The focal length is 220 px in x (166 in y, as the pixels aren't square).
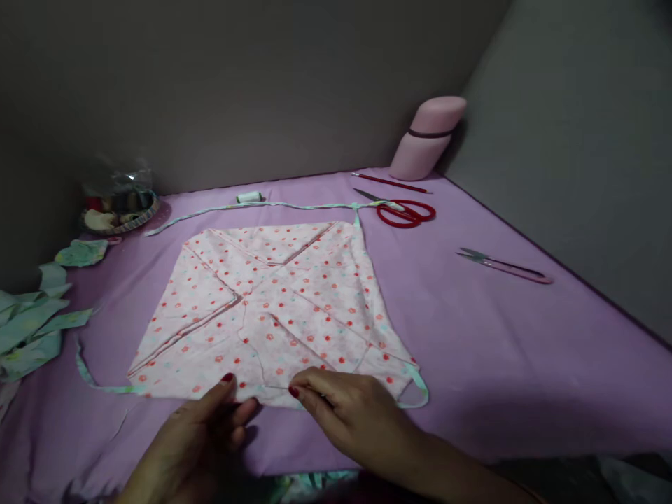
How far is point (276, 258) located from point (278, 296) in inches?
3.08

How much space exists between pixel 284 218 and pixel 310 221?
50 mm

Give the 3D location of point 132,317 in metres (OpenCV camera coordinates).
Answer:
(-0.283, 0.126, 0.239)

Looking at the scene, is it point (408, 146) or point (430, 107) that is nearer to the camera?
point (430, 107)

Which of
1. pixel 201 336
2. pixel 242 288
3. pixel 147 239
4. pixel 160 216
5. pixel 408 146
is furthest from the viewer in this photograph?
pixel 408 146

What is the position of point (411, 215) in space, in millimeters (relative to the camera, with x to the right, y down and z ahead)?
(124, -86, 443)

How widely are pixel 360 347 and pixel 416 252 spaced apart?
0.671 feet

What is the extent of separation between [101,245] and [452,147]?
702 millimetres

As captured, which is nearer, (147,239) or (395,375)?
(395,375)

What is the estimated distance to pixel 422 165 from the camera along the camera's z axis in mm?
504

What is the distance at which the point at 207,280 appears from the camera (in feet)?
0.975

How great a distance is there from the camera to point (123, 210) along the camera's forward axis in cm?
36.1

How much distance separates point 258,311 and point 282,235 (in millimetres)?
176

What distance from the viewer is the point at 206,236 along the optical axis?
0.350 metres

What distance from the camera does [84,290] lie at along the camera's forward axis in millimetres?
248

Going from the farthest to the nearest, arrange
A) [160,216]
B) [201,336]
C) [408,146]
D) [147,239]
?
[408,146] > [160,216] > [147,239] > [201,336]

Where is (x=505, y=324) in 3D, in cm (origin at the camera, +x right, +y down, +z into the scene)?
(18.6, 11.3, 32.6)

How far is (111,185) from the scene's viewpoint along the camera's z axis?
348mm

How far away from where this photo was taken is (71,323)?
0.210m

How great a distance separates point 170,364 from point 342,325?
0.710 ft

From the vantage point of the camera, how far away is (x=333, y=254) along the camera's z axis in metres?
0.353

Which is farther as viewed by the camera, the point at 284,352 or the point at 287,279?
the point at 287,279

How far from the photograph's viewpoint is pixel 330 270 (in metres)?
0.333
